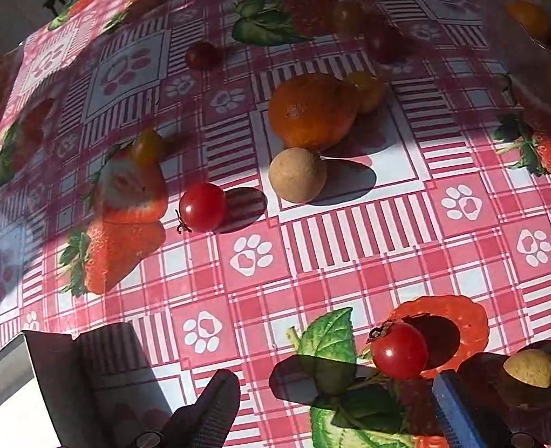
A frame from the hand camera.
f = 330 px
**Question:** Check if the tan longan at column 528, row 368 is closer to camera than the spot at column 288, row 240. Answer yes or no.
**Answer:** Yes

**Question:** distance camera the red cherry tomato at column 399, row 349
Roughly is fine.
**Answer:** 10 cm

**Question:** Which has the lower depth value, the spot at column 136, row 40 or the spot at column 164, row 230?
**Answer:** The spot at column 164, row 230

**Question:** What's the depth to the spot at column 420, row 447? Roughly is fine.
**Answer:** 10 cm

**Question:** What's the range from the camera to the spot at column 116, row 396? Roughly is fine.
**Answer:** 14 cm

